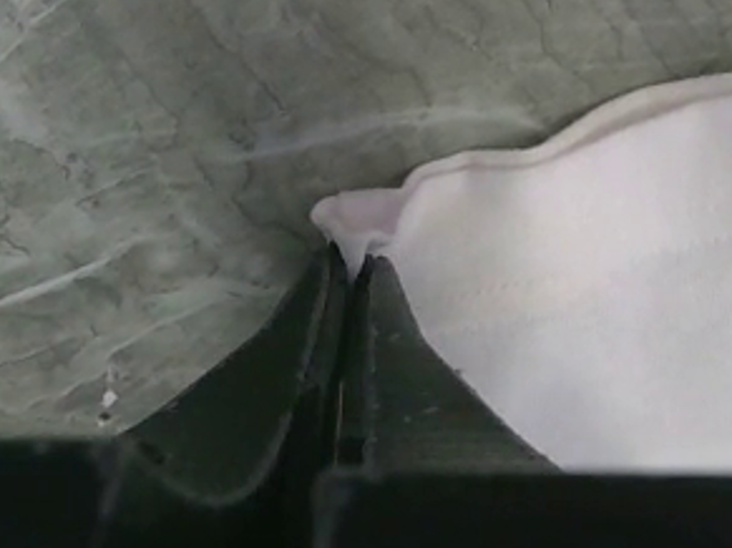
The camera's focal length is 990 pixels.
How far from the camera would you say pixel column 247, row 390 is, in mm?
94mm
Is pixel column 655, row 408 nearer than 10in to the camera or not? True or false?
true
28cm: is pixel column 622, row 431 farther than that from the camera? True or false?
false
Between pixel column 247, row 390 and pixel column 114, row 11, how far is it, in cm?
6.4cm
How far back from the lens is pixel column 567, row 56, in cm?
14.6cm
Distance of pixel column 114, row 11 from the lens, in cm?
13.1cm
